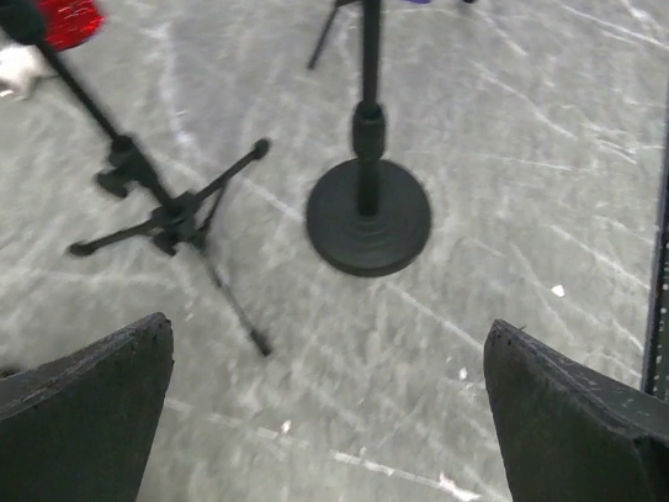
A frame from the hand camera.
- How far back from the lens is the spot at pixel [304, 489]?
a) 388 mm
b) 687 mm
c) 2156 mm
d) 1217 mm
- a
- How far from the camera would you say the spot at pixel [329, 144] is?
a) 862 mm
b) 1485 mm
c) 290 mm
d) 500 mm
- d
- Quick one: depth of the spot at pixel [300, 248]?
a) 463 mm
b) 801 mm
- a
- How much more remote from the camera is the spot at pixel [248, 36] than the spot at pixel [583, 174]?
a) 159 mm
b) 87 mm
- b
- Which of the spot at pixel [624, 253] and the spot at pixel [658, 415] is at the greater distance from the camera?
a) the spot at pixel [624, 253]
b) the spot at pixel [658, 415]
- a
- Work out how far the spot at pixel [658, 415] is from the spot at pixel [624, 253].
a) 410 mm
b) 647 mm
- a
